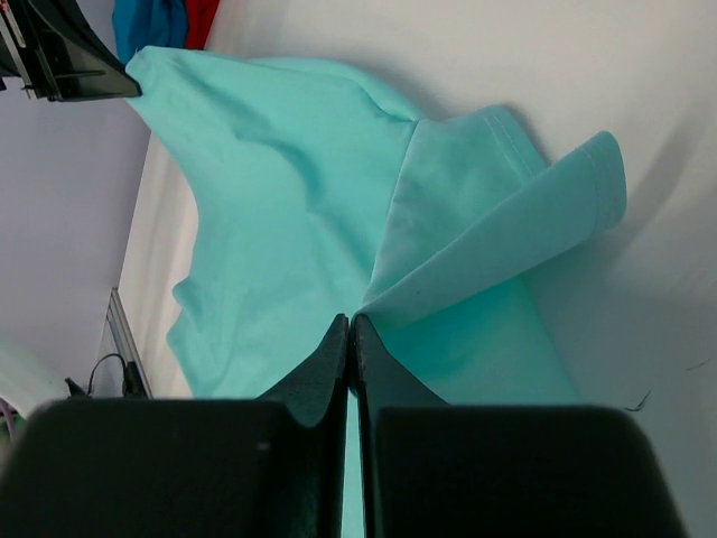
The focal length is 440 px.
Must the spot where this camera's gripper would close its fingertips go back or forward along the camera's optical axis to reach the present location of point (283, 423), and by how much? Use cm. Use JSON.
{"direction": "back", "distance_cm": 11.1}

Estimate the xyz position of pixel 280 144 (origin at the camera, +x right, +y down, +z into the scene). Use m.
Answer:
(-0.073, -0.114, 0.402)

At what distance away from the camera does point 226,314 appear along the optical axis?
0.513 metres

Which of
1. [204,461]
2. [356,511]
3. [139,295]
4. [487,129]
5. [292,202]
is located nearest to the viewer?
[204,461]

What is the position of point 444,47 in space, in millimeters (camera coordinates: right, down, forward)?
(56, -146, 289)

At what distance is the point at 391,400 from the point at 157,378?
723 millimetres

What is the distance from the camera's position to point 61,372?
3.184 ft

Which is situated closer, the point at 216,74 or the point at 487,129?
the point at 487,129

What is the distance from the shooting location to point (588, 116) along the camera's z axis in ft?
0.717

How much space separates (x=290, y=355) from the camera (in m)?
0.409

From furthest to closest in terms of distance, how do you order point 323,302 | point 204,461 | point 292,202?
point 292,202 > point 323,302 > point 204,461

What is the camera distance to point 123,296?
86.9cm

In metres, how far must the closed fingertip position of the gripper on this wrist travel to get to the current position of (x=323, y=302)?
0.226

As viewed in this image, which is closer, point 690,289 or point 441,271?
point 441,271

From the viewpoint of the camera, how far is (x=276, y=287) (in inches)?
17.01

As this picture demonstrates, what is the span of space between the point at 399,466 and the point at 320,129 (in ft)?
1.186

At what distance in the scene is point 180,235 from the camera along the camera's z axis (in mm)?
638

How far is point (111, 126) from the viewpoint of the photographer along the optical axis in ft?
2.479

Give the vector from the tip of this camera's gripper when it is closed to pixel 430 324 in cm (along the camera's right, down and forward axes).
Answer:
(3.3, 0.6, 3.8)

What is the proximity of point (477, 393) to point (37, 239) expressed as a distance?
0.878 meters

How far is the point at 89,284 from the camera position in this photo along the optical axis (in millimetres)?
895

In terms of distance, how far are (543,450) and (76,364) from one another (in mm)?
1172

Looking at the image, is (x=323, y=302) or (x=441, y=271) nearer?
(x=441, y=271)

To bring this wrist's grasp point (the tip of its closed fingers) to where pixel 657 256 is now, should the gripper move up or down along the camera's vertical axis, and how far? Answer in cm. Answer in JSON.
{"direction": "up", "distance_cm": 2.4}

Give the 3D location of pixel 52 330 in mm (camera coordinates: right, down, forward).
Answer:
(-641, 128, 903)

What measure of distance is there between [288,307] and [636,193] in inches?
11.75

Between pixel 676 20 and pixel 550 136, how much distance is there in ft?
0.223
